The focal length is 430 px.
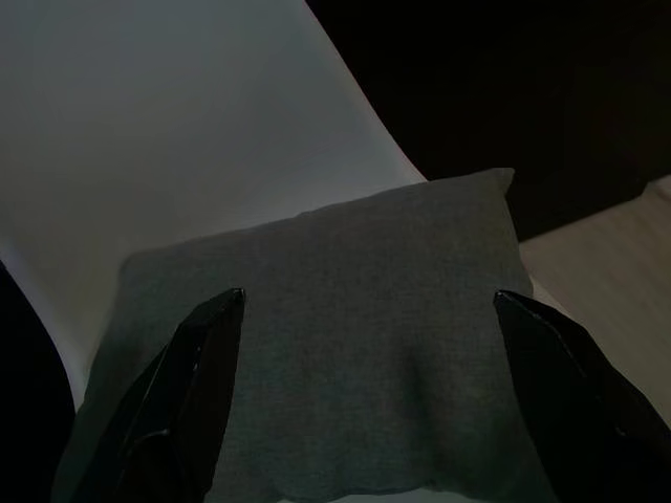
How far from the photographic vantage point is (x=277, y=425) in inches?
10.60

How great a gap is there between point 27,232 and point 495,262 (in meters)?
0.385

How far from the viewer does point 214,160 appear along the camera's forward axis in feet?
1.377

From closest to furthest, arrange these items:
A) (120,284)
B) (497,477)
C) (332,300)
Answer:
(497,477) → (332,300) → (120,284)

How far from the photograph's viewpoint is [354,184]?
454 mm

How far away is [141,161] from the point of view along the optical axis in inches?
15.64

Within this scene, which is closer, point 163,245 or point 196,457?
point 196,457

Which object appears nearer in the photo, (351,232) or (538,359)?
(538,359)

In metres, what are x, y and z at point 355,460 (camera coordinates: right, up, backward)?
(0.012, -0.130, -0.257)

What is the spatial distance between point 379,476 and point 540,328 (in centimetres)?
20.5

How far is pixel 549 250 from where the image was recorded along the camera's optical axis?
0.867m

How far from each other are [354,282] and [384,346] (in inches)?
1.98

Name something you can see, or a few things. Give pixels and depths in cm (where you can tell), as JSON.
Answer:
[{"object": "pillow", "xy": [325, 336], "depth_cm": 28.4}, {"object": "chair", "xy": [157, 135]}]

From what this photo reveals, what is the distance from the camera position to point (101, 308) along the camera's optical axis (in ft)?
1.364

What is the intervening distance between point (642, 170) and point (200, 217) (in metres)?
0.872

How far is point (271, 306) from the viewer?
12.10 inches

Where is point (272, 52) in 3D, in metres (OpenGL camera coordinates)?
(-0.058, 0.175, -0.383)

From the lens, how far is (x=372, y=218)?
328mm
